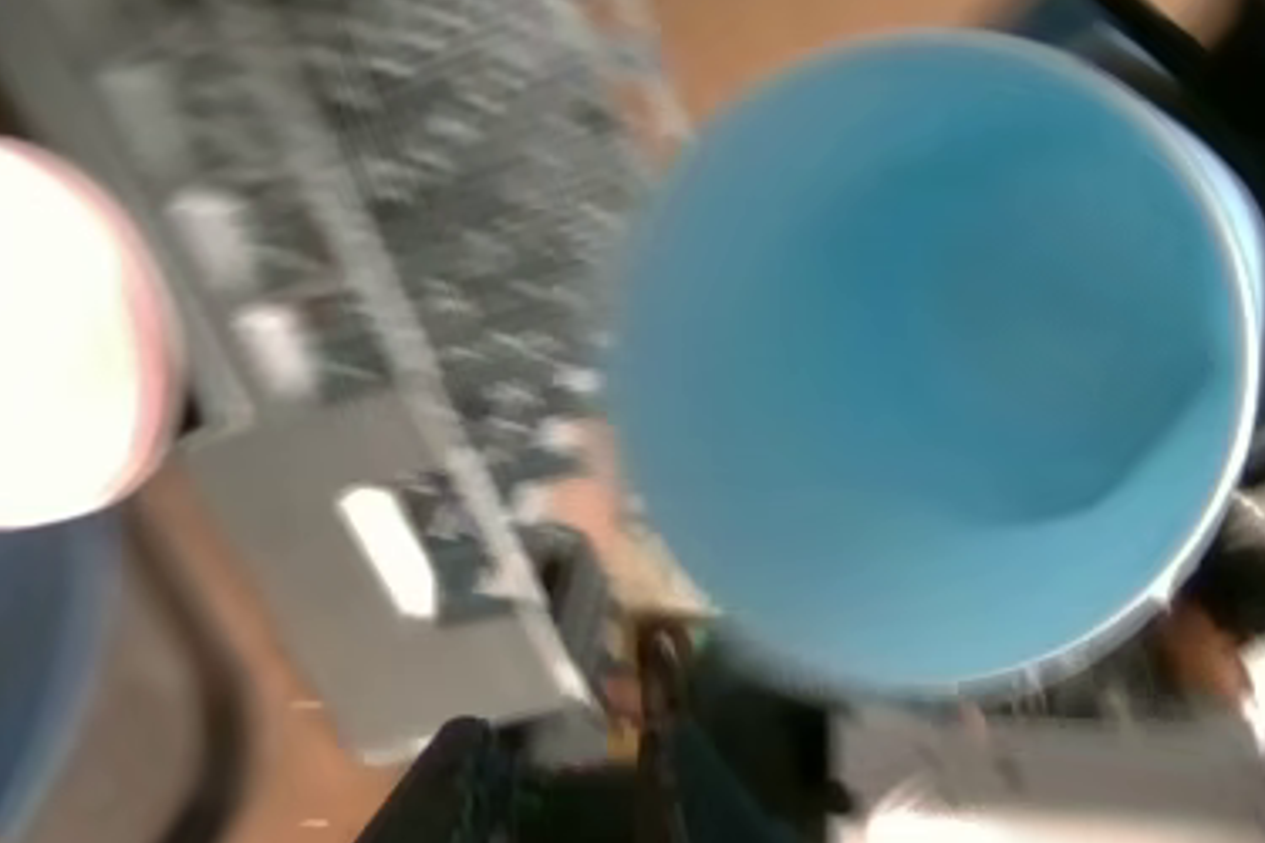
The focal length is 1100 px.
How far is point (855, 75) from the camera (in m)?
0.143
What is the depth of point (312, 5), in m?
0.496
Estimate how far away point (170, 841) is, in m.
0.333
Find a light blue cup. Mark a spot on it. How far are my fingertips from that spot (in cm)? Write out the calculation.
Where the fingertips would meet: at (549, 774), depth ≈ 9.5 cm
Light blue cup: at (946, 318), depth ≈ 17.3 cm
Forward = object depth - fingertip depth = 17.3 - 9.5 = 7.8 cm
Right of the fingertips ≈ 6.2 cm
Down from the fingertips ≈ -4.4 cm
Straight-line distance = √(forward² + right² + down²) = √(7.8² + 6.2² + (-4.4)²) = 10.9 cm
